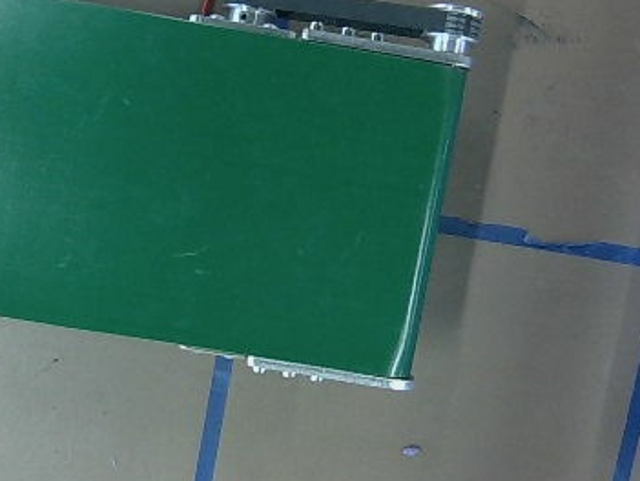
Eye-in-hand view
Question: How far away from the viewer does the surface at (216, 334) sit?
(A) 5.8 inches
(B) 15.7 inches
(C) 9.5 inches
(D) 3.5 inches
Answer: B

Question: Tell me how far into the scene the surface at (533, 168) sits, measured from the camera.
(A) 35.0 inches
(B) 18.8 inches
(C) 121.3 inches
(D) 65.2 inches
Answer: B

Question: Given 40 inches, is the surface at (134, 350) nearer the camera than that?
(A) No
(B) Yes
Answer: B

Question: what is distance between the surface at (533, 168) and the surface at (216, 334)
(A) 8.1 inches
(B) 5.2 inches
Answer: A

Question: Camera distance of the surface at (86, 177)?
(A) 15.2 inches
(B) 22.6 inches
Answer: A

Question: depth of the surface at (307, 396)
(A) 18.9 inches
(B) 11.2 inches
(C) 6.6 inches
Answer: A

